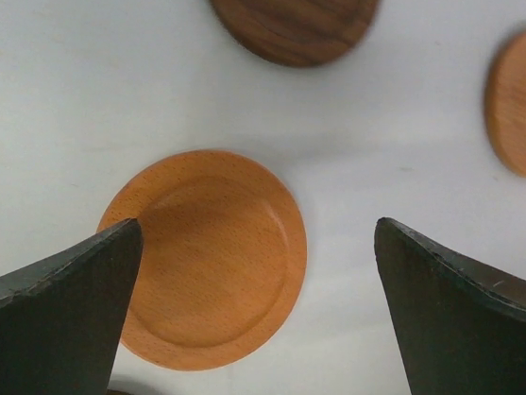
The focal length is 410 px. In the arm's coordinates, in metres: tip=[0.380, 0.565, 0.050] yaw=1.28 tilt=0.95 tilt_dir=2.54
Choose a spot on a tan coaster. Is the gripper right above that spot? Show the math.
Tan coaster: pixel (208, 258)
Going straight down, the gripper lands at: (237, 220)
Offset right in the picture ≈ -0.012 m
Offset up in the picture ≈ -0.016 m
Picture right, in the arm's axes = (cos(yaw), sin(yaw)) = (cos(1.28), sin(1.28)) = (0.287, 0.958)
Picture up, in the arm's axes = (-sin(yaw), cos(yaw)) = (-0.958, 0.287)
Move = offset right × picture right + offset up × picture up = -0.012 × (0.287, 0.958) + (-0.016) × (-0.958, 0.287) = (0.012, -0.016) m
Target = tip + move = (0.380, 0.565) + (0.012, -0.016) = (0.392, 0.549) m
Length of the move = √(0.012² + (-0.016)²) = 0.02000 m
Lined up (within 0.02 m)? 0.02000 ≥ 0.02, so no
